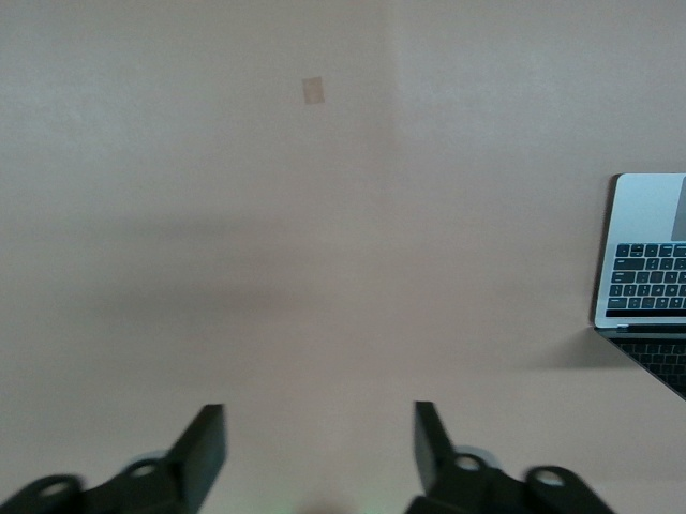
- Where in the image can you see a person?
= Not in frame.
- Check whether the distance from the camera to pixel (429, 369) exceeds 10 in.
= Yes.
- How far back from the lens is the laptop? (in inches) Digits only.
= 21.7
